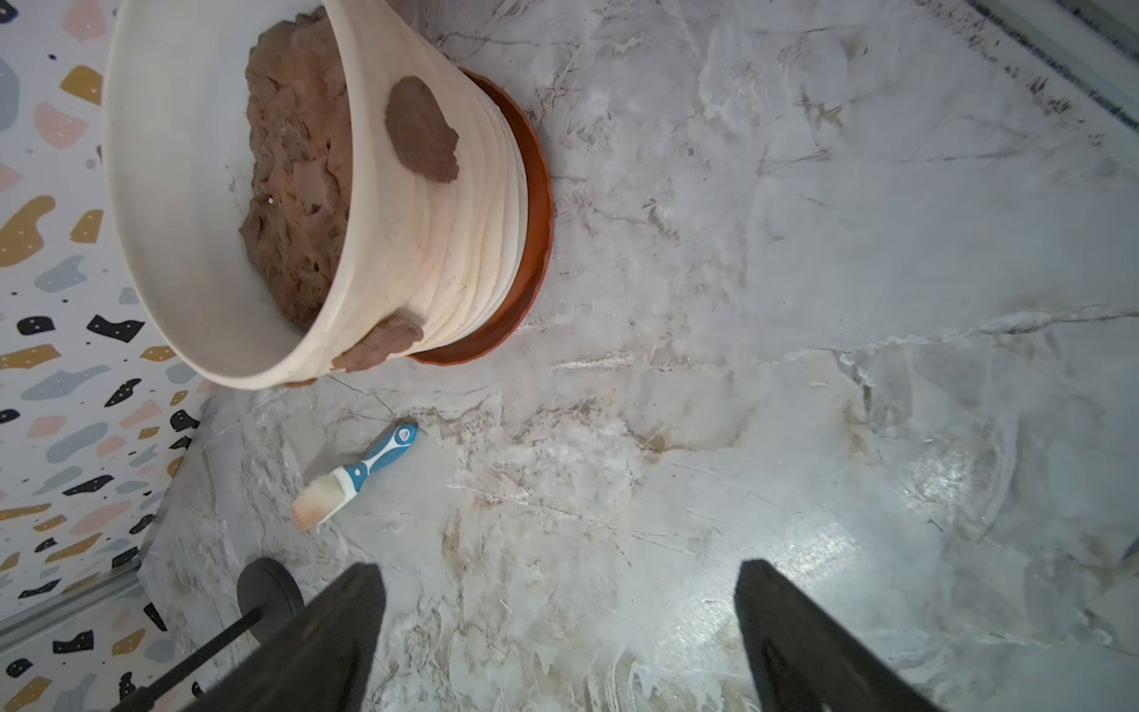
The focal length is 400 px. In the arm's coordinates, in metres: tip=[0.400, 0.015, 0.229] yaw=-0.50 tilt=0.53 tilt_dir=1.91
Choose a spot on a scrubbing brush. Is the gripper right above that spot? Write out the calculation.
Scrubbing brush: pixel (334, 488)
Spot straight below the gripper: (681, 395)
Offset right in the image ≈ -0.335 m
Offset up in the image ≈ -0.116 m
Image right, in the arm's axes = (cos(yaw), sin(yaw)) = (cos(-0.50), sin(-0.50)) = (0.878, -0.479)
Image up, in the arm's axes = (-sin(yaw), cos(yaw)) = (0.479, 0.878)
Move = offset right * image right + offset up * image up = -0.335 * (0.878, -0.479) + (-0.116) * (0.479, 0.878) = (-0.350, 0.059) m
Goal = tip + move = (0.400, 0.015) + (-0.350, 0.059) = (0.050, 0.074) m
Distance to move = sqrt((-0.350)^2 + 0.059^2) = 0.355 m
Lined up (within 0.02 m)? 0.355 >= 0.02, so no
